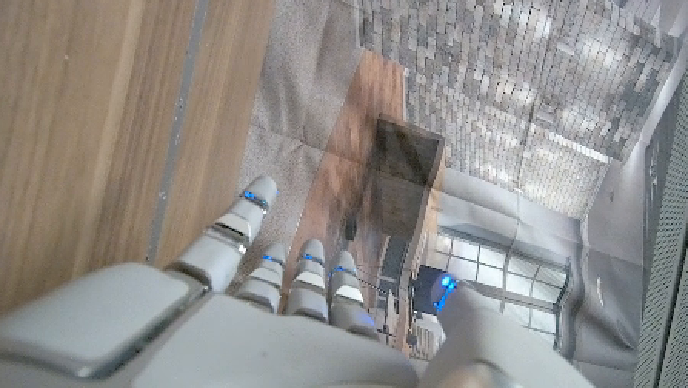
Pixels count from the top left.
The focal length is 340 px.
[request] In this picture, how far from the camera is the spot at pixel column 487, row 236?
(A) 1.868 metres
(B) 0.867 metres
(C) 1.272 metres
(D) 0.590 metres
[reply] (D)
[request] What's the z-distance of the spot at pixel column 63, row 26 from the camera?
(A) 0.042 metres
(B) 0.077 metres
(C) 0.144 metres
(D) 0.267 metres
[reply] (C)
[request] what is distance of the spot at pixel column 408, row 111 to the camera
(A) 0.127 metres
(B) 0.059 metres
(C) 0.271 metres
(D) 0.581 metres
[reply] (D)
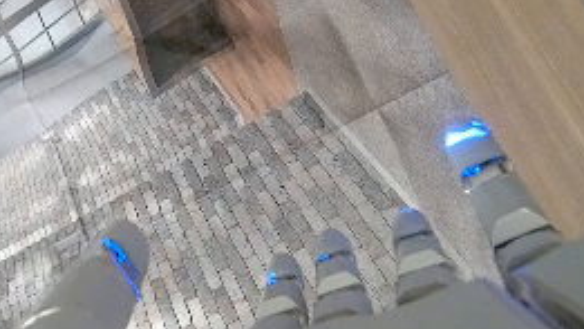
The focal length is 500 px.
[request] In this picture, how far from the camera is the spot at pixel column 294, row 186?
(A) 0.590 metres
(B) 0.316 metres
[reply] (A)
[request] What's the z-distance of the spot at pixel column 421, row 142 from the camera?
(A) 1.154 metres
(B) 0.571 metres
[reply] (B)
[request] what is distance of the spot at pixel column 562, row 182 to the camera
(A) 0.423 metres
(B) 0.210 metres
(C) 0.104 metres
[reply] (A)
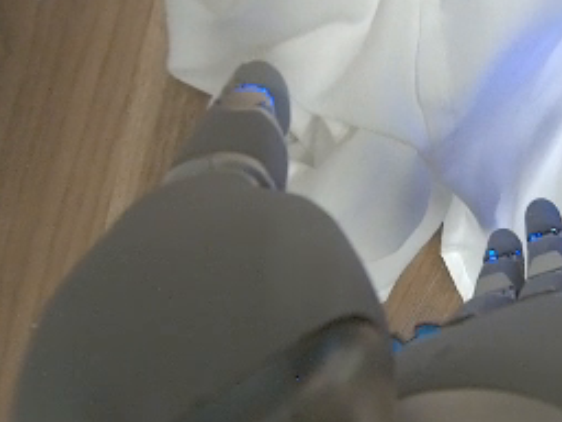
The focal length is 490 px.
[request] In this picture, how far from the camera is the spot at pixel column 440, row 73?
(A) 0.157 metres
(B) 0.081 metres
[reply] (A)
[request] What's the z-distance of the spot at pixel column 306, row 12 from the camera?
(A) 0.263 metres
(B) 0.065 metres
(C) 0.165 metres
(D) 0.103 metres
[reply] (C)
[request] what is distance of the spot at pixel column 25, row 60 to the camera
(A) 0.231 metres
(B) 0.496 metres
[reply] (A)
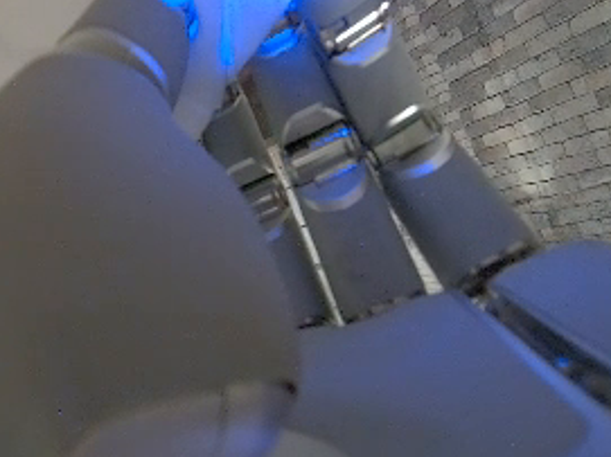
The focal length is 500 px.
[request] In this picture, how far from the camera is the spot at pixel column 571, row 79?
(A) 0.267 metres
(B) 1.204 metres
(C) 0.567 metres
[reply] (C)
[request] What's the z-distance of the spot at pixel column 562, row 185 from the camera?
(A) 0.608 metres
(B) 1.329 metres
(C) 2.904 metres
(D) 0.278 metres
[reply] (A)
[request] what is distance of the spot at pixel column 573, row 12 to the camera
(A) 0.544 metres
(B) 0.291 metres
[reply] (A)
